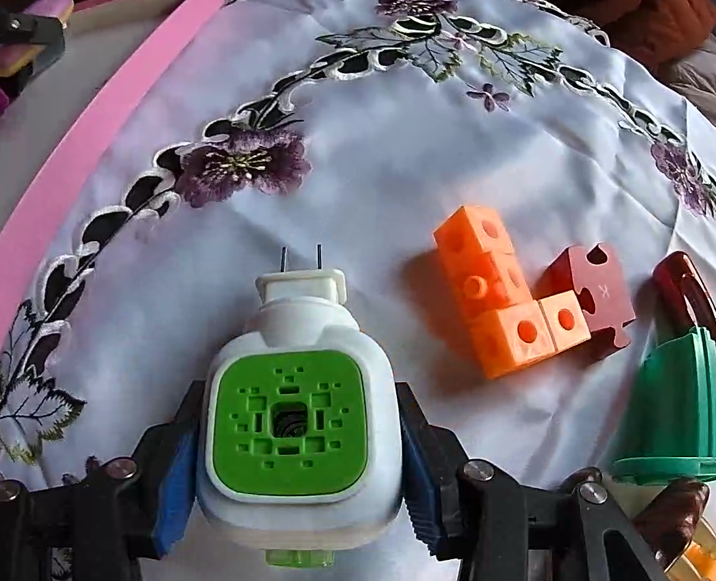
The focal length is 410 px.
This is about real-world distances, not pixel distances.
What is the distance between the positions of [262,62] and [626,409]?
0.260m

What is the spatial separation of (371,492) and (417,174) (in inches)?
5.31

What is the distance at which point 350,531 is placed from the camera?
0.076 meters

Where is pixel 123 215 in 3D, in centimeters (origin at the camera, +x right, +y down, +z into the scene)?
(-10.6, -3.5, 16.1)

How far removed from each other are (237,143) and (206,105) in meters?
0.046

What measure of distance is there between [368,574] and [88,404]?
0.365ft

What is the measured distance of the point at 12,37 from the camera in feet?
0.415

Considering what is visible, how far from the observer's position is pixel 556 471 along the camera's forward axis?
0.406 ft

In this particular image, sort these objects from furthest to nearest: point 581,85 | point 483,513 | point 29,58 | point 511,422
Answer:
point 581,85, point 29,58, point 511,422, point 483,513

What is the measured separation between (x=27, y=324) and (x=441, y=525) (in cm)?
17.6

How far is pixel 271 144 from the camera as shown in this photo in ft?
0.568

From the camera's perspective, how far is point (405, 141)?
0.591 ft

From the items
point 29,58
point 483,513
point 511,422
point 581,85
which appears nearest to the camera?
point 483,513

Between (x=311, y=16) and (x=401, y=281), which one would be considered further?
(x=311, y=16)

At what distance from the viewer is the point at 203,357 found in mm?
131

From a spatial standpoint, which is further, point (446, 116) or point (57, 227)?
point (446, 116)

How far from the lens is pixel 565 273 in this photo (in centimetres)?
14.8

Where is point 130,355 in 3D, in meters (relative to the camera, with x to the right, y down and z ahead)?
(-0.080, 0.024, 0.127)

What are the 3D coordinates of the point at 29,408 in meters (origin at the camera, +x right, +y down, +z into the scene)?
(-0.123, 0.047, 0.113)

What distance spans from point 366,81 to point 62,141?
0.156 metres

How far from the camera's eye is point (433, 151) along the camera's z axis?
0.179m

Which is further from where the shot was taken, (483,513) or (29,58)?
(29,58)

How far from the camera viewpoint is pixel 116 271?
0.466ft
